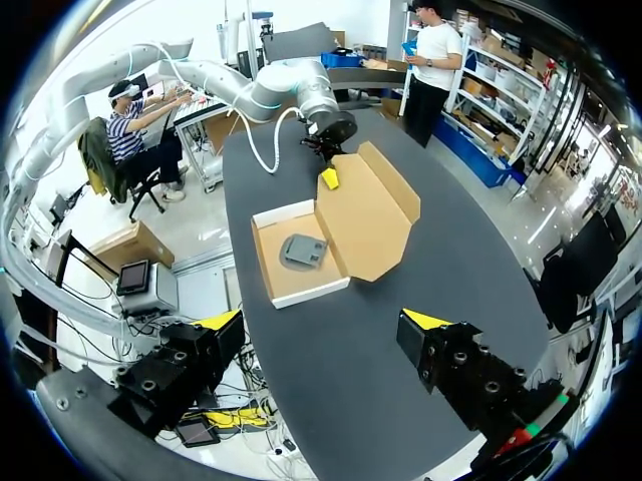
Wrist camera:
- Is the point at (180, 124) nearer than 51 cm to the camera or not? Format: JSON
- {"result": false}
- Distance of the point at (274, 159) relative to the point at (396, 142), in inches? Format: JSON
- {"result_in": 17.5}
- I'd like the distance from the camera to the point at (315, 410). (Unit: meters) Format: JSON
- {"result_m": 0.270}
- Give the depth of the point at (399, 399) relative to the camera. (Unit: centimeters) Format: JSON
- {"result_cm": 27.5}
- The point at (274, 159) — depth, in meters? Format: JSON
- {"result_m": 0.613}
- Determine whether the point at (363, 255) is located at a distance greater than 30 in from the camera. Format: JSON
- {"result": false}
